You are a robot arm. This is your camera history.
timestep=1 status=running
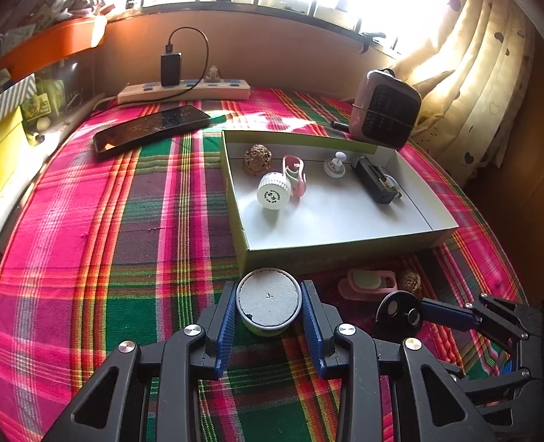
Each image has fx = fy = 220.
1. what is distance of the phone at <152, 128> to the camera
24cm
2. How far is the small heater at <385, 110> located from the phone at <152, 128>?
34cm
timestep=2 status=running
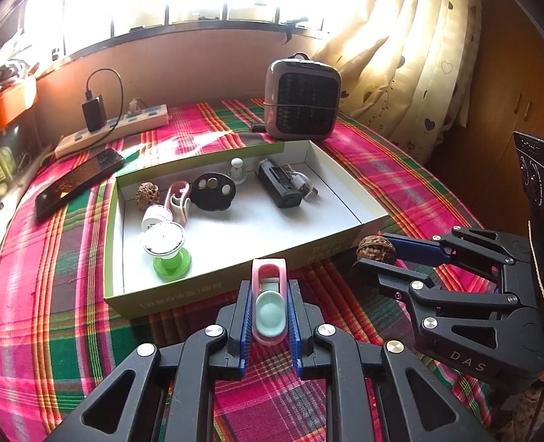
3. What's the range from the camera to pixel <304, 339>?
7cm
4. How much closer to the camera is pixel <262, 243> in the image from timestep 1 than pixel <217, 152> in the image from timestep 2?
7cm
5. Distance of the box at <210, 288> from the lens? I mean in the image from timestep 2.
14cm
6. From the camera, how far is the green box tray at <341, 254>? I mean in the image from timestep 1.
15cm
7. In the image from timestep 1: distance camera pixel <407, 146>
43cm
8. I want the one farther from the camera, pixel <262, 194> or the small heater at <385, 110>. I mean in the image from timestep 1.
The small heater at <385, 110>
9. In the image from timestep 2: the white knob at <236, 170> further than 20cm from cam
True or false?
True
